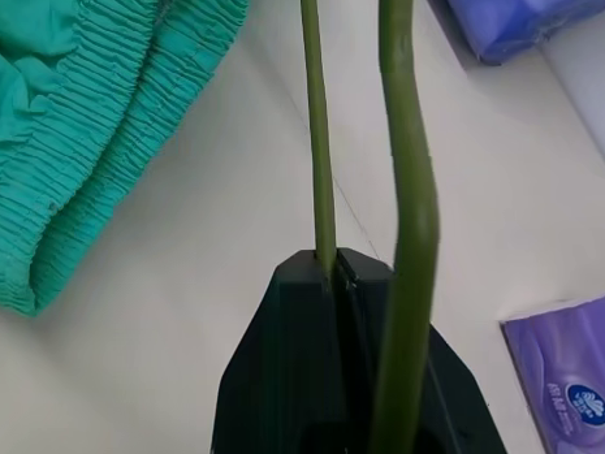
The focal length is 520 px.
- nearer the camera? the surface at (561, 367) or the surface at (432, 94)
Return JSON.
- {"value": "surface at (561, 367)"}
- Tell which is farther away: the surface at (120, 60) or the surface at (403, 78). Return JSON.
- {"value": "surface at (120, 60)"}
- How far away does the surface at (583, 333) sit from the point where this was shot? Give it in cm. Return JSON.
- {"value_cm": 33}
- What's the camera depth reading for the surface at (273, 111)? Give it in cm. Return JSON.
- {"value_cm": 28}
